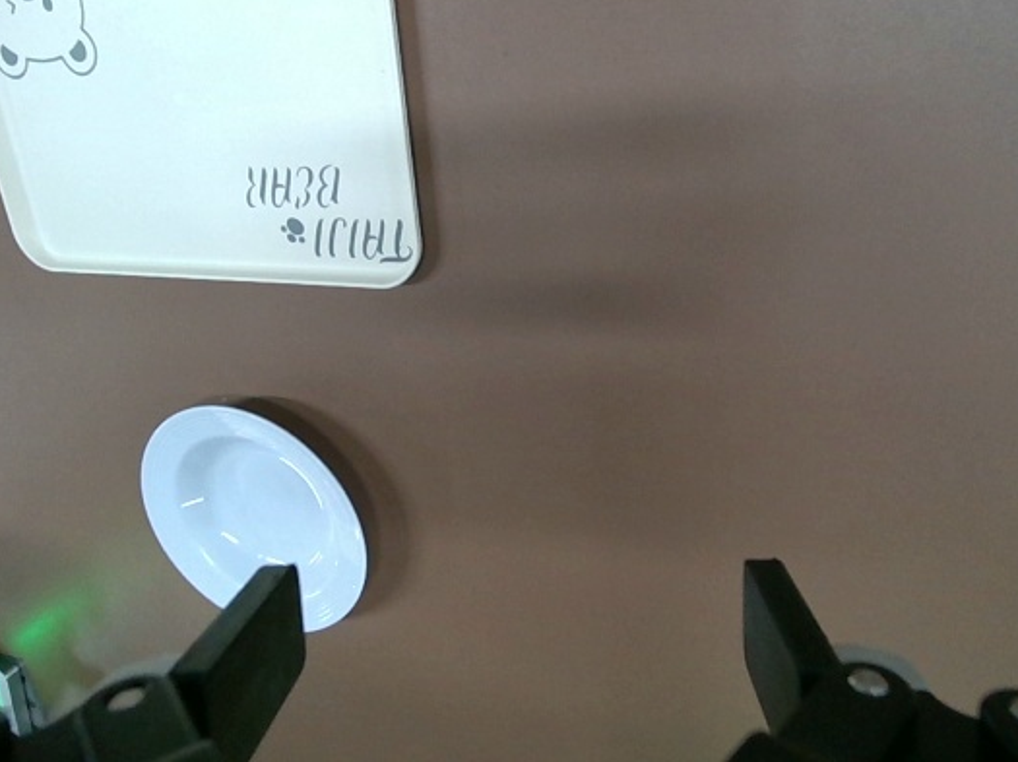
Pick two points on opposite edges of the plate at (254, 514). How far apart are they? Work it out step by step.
True size ≈ 21.7 cm
Opposite edges: (160, 427), (347, 613)
Size in the image = √((347 − 160)² + (613 − 427)²) = 264 px
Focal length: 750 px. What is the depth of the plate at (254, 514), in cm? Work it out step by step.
Depth = focal length × true size / size in the image = 750 × 21.7 / 264 = 61.6 cm
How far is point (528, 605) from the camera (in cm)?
60.1
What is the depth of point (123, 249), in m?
0.60
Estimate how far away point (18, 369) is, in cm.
69.4
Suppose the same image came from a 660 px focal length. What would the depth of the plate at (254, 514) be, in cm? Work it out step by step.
Depth = focal length × true size / size in the image = 660 × 21.7 / 264 = 54.2 cm
